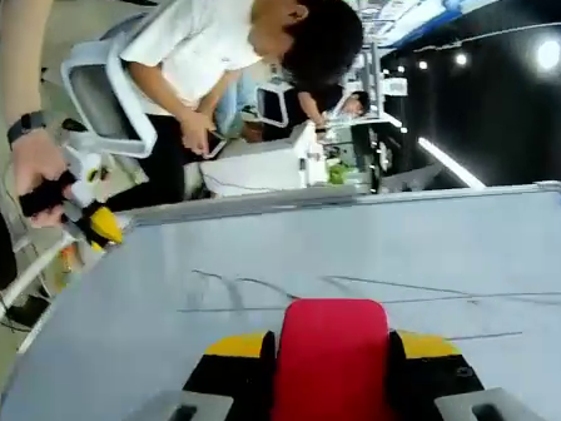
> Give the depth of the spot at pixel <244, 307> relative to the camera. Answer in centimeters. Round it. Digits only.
16
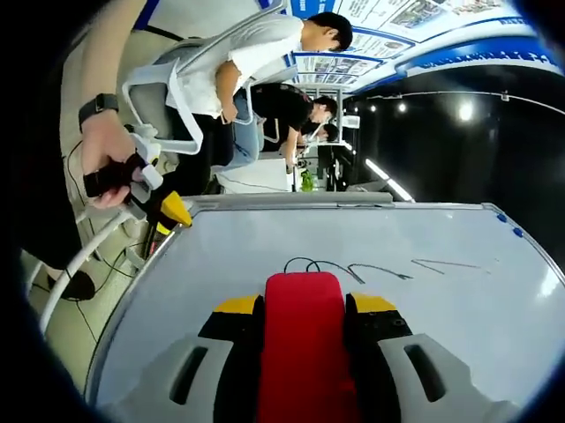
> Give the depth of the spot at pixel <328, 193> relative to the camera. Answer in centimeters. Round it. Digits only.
28
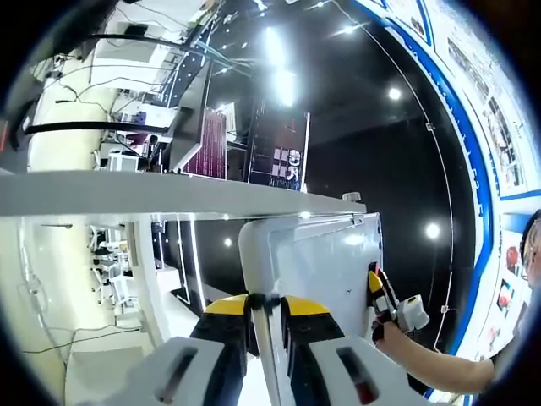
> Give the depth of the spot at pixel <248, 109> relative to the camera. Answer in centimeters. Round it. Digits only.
232
